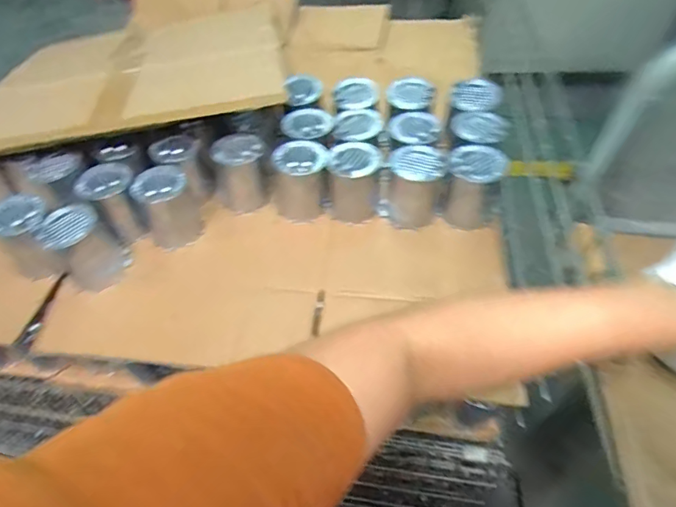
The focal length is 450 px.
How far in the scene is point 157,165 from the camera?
74.9 centimetres

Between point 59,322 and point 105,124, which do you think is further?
point 105,124

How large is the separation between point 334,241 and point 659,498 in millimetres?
534

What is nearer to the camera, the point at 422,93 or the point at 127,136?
the point at 127,136

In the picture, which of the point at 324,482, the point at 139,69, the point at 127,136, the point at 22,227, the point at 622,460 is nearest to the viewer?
the point at 324,482

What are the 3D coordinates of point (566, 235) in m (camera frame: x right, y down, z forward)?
(0.277, -0.022, 0.570)

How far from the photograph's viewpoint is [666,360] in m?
0.479

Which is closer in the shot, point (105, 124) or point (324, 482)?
point (324, 482)

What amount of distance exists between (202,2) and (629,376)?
115.8 cm

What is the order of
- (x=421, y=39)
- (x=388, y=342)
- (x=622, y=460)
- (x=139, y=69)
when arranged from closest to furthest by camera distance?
(x=388, y=342) < (x=622, y=460) < (x=139, y=69) < (x=421, y=39)

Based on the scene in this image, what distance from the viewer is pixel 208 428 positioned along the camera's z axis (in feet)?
0.630

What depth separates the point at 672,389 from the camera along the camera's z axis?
0.465 m

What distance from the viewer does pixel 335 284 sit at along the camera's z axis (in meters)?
0.731

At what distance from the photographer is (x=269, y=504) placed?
0.596 feet

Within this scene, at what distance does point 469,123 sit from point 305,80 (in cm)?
31.3

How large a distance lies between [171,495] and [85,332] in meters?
0.635

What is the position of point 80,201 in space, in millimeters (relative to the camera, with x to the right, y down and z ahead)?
(-411, -83, 697)

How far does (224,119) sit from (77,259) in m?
0.339

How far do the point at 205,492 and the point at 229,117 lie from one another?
0.721 meters

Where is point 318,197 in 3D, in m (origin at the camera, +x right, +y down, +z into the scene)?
(-0.036, -0.100, 0.802)

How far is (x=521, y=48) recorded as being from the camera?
1.832 metres

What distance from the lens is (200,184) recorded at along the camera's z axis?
0.814 metres

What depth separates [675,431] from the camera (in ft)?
1.423
